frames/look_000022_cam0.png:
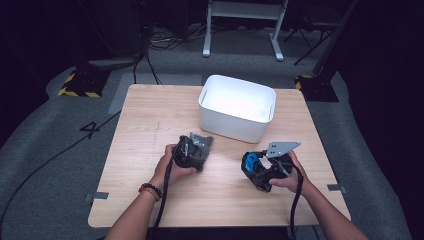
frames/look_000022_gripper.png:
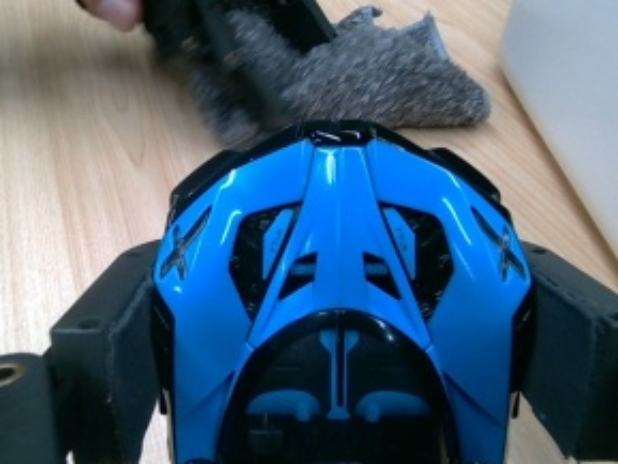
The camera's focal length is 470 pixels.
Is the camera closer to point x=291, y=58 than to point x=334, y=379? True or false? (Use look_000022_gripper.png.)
false

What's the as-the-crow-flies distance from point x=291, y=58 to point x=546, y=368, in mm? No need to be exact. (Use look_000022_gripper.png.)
205 millimeters

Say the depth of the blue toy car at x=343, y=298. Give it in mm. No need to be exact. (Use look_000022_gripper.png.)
72 millimeters

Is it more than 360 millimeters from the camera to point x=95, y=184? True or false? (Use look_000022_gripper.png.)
false

